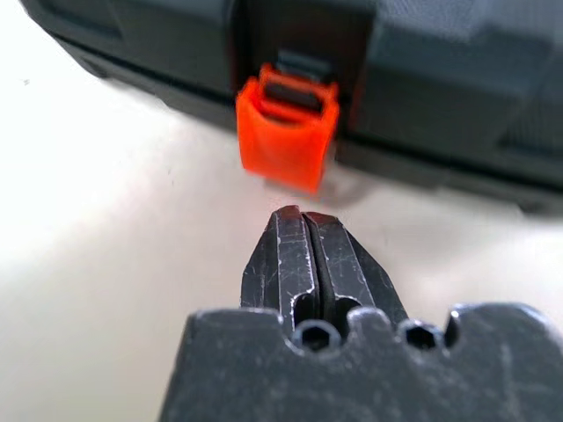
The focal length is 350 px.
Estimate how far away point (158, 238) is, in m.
0.118
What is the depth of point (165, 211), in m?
0.122
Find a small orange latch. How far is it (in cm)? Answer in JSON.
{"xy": [284, 135], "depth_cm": 8.1}
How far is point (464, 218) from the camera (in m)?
0.110
